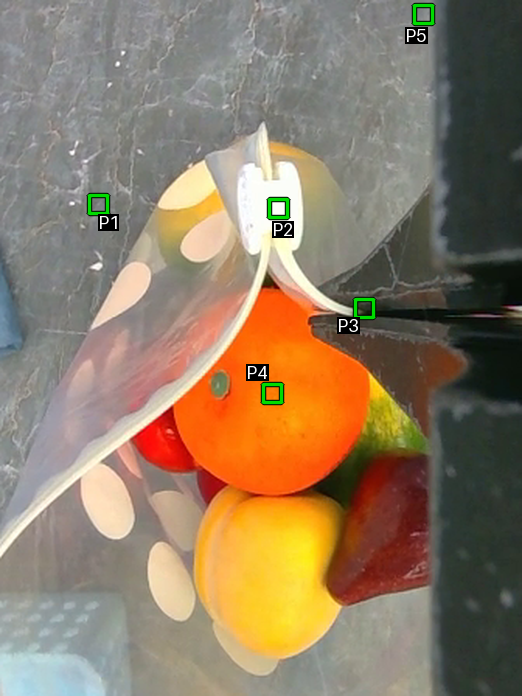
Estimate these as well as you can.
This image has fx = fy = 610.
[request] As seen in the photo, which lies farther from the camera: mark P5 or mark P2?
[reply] Mark P5.
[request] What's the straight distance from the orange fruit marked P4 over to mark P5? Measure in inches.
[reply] About 10.3 inches.
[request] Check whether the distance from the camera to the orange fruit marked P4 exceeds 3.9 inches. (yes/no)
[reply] Yes.
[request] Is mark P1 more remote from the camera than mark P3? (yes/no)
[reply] Yes.
